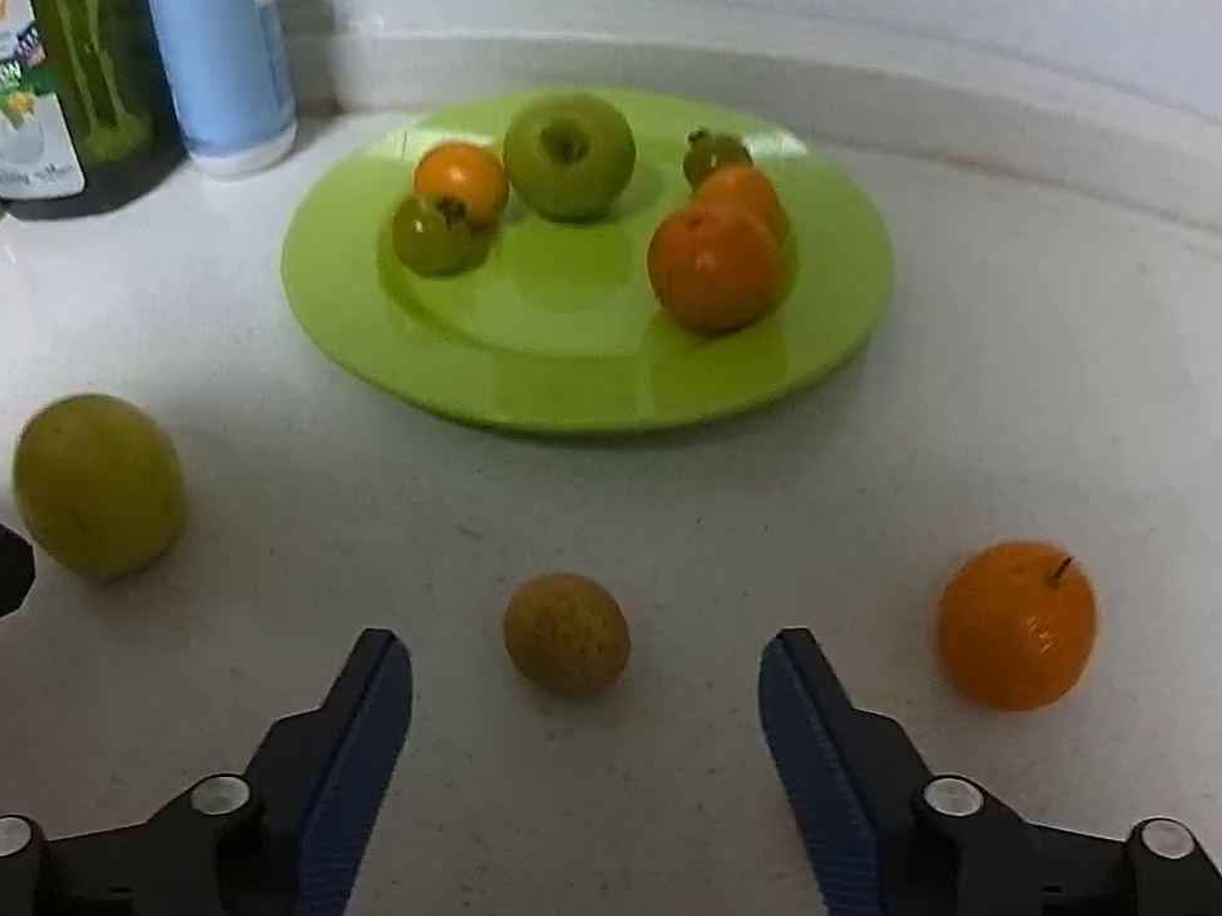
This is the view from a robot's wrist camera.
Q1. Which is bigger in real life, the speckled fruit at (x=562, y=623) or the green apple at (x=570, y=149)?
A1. The green apple

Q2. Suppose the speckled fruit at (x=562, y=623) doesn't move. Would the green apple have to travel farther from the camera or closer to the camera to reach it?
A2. Closer

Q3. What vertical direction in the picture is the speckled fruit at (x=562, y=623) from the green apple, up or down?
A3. Down

